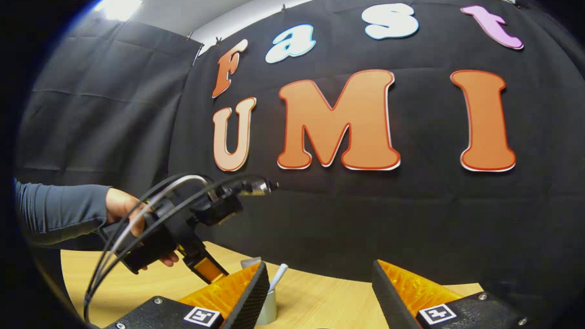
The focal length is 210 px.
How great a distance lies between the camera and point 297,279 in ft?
1.628

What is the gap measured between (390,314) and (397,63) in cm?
56.2

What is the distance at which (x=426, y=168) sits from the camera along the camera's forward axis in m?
0.375

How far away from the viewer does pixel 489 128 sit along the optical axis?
0.931ft

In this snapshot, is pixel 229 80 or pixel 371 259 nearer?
pixel 371 259

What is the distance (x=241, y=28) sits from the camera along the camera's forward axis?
2.880 ft

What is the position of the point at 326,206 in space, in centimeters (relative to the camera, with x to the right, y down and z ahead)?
(8.5, 12.3, 51.5)

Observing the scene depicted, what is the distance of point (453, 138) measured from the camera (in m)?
0.340

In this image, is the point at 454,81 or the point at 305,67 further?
the point at 305,67

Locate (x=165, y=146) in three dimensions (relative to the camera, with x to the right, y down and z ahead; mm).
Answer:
(-637, -111, 887)

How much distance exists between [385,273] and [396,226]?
35.6 cm

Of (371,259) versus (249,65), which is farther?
(249,65)

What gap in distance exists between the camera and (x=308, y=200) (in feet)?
1.791

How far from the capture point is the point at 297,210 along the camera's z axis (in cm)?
56.4

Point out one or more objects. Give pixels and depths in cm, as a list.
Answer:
- cup (268, 307): 29.9 cm

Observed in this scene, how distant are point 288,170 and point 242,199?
0.763 ft

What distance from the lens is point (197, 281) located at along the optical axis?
1.430 ft

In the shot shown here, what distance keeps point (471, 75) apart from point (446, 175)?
294 millimetres
